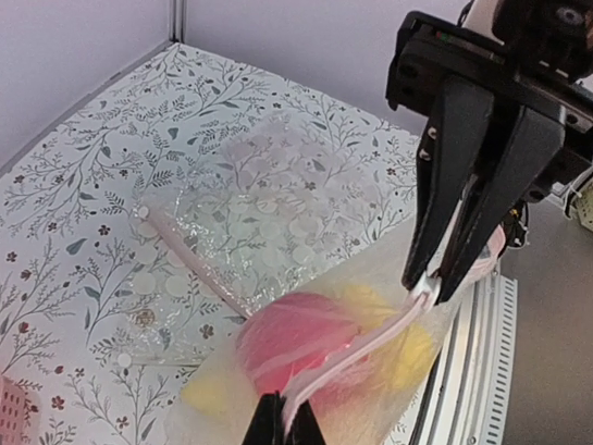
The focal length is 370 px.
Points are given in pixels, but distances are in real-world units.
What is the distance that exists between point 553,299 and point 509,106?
0.598 m

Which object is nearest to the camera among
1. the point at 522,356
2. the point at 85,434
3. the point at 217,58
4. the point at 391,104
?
the point at 391,104

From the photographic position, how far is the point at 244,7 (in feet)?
2.359

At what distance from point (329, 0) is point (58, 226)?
63.1cm

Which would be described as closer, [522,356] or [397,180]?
[522,356]

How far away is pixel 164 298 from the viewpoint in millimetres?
424

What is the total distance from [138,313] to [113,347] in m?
0.051

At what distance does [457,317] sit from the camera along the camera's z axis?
0.490 meters

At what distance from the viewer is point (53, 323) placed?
0.369 m

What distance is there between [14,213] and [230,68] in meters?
0.520

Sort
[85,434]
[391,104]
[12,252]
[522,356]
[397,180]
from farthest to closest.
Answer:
1. [397,180]
2. [522,356]
3. [12,252]
4. [85,434]
5. [391,104]

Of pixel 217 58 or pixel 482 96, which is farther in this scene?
pixel 217 58

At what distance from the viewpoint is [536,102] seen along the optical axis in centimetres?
11.6

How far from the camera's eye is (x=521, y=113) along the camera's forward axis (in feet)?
0.381

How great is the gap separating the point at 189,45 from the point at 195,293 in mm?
685

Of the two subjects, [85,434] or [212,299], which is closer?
[85,434]

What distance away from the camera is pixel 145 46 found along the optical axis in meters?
0.733

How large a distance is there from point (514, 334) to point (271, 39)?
2.450 feet

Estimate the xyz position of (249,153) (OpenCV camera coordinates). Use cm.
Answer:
(-7.6, -11.2, 59.4)

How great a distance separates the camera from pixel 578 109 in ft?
0.385

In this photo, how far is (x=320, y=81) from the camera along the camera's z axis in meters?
0.785

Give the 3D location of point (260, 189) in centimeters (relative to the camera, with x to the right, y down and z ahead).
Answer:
(-5.4, -4.9, 55.4)

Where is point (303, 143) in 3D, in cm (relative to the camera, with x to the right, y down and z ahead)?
(1.2, -13.8, 63.8)
